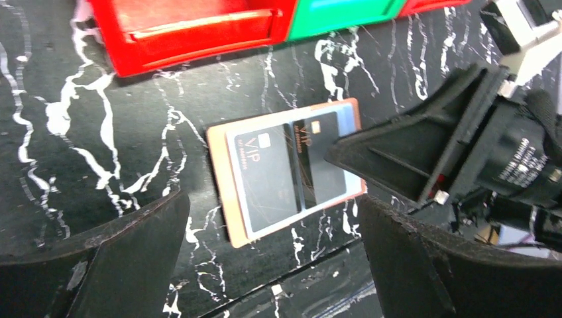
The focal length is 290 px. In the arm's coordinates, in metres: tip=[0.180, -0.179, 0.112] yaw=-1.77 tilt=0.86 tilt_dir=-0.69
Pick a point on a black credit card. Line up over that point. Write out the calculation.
Black credit card: at (264, 145)
Going straight down, the gripper lands at: (216, 168)
Offset right in the picture ≈ 0.040 m
Offset up in the picture ≈ 0.017 m
Picture right, in the arm's axes = (cos(yaw), sin(yaw)) = (cos(-1.77), sin(-1.77)) = (-0.198, -0.980)
Picture up, in the arm's axes = (-sin(yaw), cos(yaw)) = (0.980, -0.198)
Move = offset right × picture right + offset up × picture up = 0.040 × (-0.198, -0.980) + 0.017 × (0.980, -0.198) = (0.009, -0.043) m
Target = tip + move = (0.180, -0.179) + (0.009, -0.043) = (0.189, -0.222) m
Distance to move = √(0.009² + (-0.043)²) = 0.044 m
Lined up already (within 0.02 m)? 0.044 ≥ 0.02, so no
